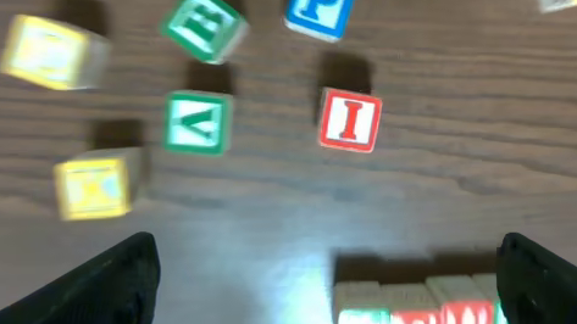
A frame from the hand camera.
**Looking at this photo, which side of the yellow cube @ column 56, row 54 holds the green-faced cube @ column 205, row 26, left or right?**
right

**Turning the image 90 degrees clockwise, in which half would the yellow cube @ column 56, row 54 land, top or bottom?**
top

**Would the left-right distance between the red-faced cube @ column 351, row 109 and the green-faced cube @ column 205, row 26 start shrinking if the red-faced cube @ column 351, row 109 rolled toward the right of the picture?**
no

